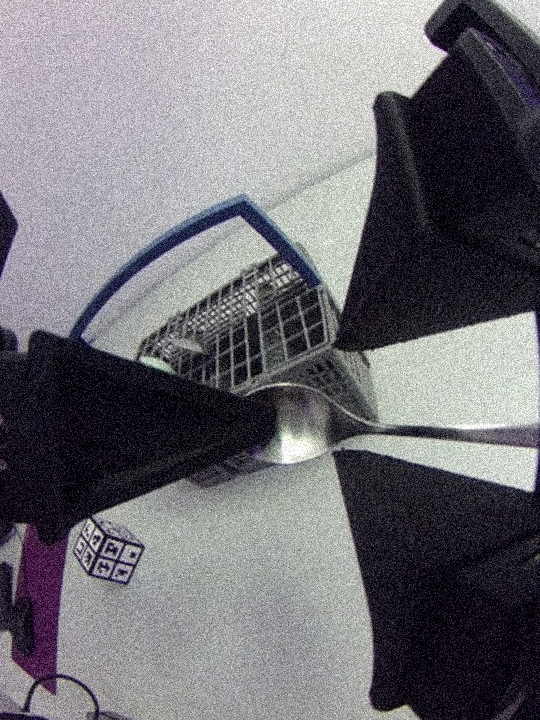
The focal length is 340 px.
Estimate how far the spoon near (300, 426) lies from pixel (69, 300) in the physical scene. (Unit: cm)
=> 89.8 cm
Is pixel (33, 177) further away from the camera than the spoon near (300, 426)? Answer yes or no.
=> yes
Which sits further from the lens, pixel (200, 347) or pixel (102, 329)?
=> pixel (102, 329)
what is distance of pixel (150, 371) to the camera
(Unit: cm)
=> 10.2 cm
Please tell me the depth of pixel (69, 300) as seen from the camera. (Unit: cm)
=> 81.4 cm
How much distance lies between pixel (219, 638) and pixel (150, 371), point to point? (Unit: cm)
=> 28.8 cm
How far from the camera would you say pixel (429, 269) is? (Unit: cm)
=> 6.5 cm
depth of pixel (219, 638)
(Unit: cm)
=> 23.7 cm
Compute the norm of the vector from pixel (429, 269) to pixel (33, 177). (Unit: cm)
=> 85.3 cm
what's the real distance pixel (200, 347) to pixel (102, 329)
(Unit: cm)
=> 75.3 cm
